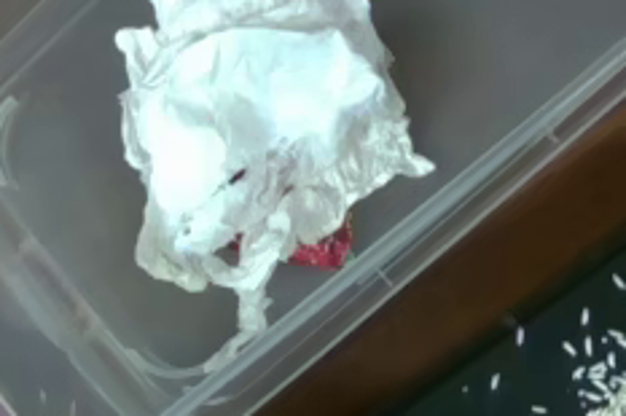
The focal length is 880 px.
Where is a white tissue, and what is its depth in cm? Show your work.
Location: (261, 100)
Edges: (133, 165), (384, 70)
Span in pixels = √((384 − 133)² + (165 − 70)²) = 268 px
Real span ≈ 9.9 cm
Depth = focal length × real span ÷ span in pixels = 880 × 9.9 ÷ 268 = 32.5 cm
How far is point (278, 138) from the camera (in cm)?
31.7
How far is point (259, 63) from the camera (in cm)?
30.8
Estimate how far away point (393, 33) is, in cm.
35.3
